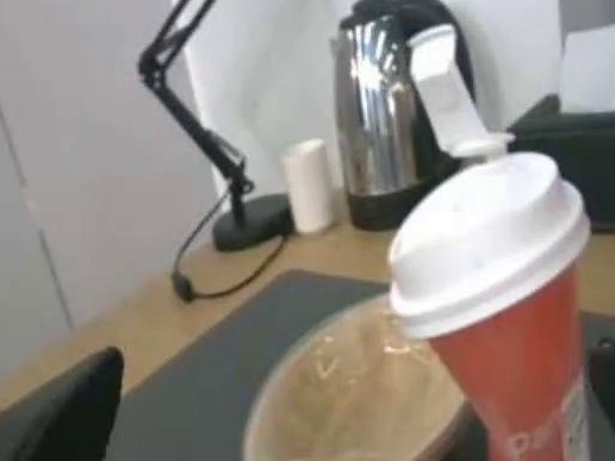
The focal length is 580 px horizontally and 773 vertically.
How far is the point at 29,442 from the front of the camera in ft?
0.29

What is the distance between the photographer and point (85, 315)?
1345mm

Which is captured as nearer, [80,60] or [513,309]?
[513,309]

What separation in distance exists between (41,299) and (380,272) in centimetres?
89.8

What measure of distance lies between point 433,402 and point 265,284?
16.27 inches

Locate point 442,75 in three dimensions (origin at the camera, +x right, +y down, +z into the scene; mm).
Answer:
(53, -45, 232)

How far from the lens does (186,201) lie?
4.750ft

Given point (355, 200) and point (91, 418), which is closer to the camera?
point (91, 418)

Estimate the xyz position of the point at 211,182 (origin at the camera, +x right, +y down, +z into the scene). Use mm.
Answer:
(-242, -89, 1477)

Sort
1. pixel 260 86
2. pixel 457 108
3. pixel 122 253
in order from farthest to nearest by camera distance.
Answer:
pixel 122 253 → pixel 260 86 → pixel 457 108

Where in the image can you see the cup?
[522,419]

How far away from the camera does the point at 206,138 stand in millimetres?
1004

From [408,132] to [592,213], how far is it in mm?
257

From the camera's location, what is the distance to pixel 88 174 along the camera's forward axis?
52.23 inches

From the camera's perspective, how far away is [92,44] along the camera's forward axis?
130.8 cm

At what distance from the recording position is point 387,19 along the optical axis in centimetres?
79.2

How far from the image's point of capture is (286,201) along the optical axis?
1.00 meters

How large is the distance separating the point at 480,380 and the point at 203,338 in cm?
53.7
